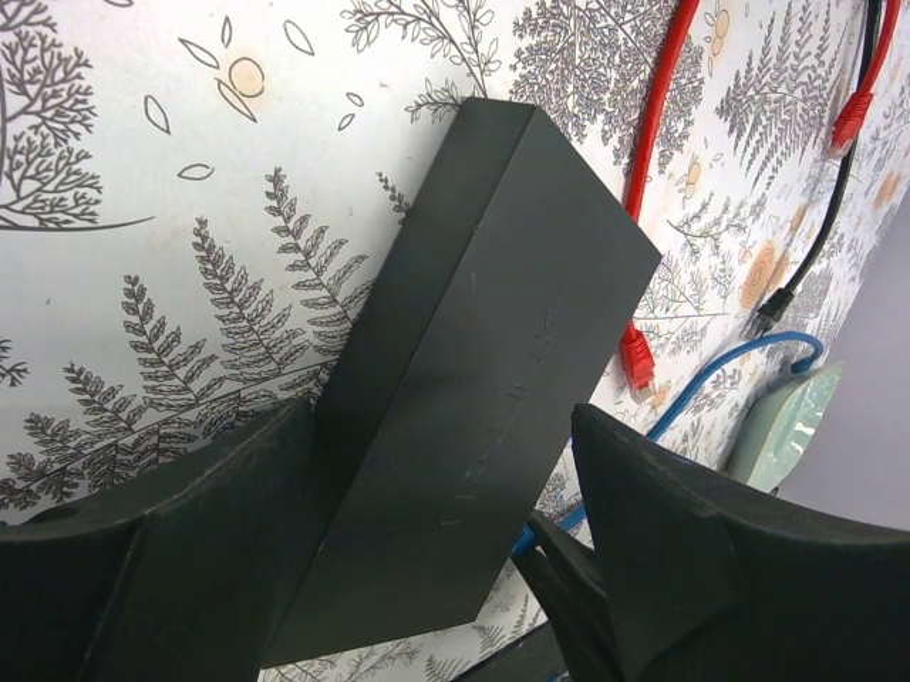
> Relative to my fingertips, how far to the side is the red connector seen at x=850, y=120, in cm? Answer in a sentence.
Measured left/right from the fingertips, the red connector seen at x=850, y=120 sits 25.2 centimetres to the right.
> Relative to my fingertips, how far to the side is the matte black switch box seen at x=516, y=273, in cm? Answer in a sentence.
Measured left/right from the fingertips, the matte black switch box sits 2.1 centimetres to the right.
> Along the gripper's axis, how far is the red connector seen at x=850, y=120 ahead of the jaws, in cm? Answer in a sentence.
The approach depth from the fingertips to the red connector seen at x=850, y=120 is about 24.6 centimetres.
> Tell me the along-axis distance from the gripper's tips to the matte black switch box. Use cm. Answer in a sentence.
Measured along the approach axis, the fingertips are short of the matte black switch box by 3.1 centimetres.
